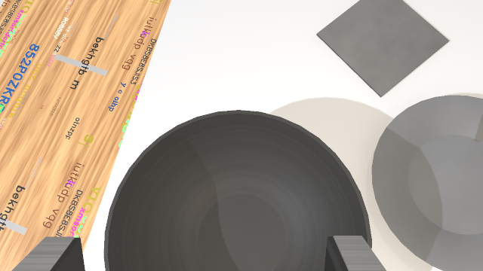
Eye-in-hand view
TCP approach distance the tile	28.3 cm
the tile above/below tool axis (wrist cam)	5.5 cm up
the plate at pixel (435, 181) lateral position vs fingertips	18.8 cm right
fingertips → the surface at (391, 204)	24.5 cm
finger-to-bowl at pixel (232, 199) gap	22.1 cm
